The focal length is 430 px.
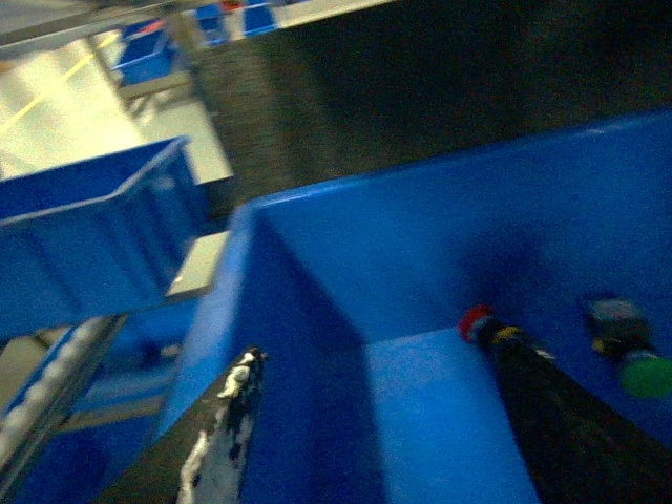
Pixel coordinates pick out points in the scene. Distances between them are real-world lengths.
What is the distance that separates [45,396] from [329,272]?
1.686 ft

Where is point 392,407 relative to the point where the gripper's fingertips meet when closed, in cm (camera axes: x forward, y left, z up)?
(25.2, -2.9, -10.0)

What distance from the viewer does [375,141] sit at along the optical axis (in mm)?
324

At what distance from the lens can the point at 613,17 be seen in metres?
0.289

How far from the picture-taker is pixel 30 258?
0.537 m

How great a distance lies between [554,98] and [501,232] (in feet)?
0.358

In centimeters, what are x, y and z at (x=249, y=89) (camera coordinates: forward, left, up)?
(29.8, 6.8, 12.1)

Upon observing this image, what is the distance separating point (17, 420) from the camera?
0.576 m

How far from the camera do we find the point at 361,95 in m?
0.305

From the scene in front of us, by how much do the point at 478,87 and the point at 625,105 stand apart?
11.8cm

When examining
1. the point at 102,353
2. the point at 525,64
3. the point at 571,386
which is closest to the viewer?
the point at 571,386

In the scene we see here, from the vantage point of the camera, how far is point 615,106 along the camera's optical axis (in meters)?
0.322

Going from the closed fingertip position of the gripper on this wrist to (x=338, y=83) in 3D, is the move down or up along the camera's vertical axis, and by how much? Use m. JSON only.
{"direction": "up", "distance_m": 0.149}

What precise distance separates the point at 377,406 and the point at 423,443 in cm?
4.9

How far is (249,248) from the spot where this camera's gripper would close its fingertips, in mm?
194

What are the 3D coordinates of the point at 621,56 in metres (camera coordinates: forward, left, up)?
(0.303, -0.197, 0.147)

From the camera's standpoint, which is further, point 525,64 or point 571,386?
point 525,64

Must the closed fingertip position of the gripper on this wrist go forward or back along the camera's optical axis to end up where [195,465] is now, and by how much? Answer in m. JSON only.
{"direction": "back", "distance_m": 0.036}

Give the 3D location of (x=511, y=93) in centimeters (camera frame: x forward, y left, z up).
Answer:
(31.2, -12.2, 12.4)

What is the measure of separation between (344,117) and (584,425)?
0.917ft

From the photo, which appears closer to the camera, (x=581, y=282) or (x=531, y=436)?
(x=531, y=436)

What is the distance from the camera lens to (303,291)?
37.0 cm

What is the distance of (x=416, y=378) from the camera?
369 millimetres

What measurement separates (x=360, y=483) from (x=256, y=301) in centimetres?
16.1

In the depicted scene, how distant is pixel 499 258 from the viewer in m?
0.372

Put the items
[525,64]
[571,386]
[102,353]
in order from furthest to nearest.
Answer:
[102,353] > [525,64] > [571,386]

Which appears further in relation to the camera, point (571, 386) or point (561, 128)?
point (561, 128)
